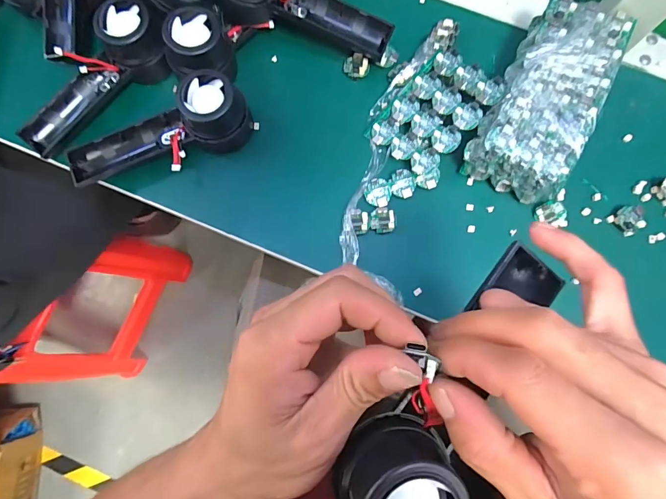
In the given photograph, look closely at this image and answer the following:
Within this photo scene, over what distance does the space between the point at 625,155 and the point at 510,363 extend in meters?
0.317

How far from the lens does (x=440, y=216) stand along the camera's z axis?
344mm

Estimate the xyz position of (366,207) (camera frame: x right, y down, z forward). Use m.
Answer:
(0.030, -0.038, 0.340)

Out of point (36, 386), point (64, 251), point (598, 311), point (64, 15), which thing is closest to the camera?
point (598, 311)

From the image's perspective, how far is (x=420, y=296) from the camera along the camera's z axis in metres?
0.332

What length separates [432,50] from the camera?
0.350 metres

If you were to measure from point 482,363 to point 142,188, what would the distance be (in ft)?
1.073

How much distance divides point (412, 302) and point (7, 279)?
51.5 cm

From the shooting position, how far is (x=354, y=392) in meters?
0.163

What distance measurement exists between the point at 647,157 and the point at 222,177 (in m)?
0.397

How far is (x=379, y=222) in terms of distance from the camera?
1.103ft

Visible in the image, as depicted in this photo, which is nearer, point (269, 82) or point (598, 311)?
point (598, 311)

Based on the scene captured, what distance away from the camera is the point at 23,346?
61.9 cm

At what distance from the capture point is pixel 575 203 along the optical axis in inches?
13.52

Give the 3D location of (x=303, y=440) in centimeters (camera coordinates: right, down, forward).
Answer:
(-1.3, 8.2, 16.2)

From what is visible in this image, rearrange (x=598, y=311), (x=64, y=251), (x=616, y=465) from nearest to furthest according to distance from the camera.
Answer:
(x=616, y=465) → (x=598, y=311) → (x=64, y=251)

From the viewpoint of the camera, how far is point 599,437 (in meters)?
0.126

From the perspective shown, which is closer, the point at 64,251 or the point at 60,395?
the point at 64,251

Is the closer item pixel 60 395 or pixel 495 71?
pixel 495 71

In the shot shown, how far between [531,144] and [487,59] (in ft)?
0.370

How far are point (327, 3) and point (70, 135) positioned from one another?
0.269 metres

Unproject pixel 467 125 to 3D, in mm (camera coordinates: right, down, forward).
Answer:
(117, -108, 330)

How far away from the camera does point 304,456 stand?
6.43 inches
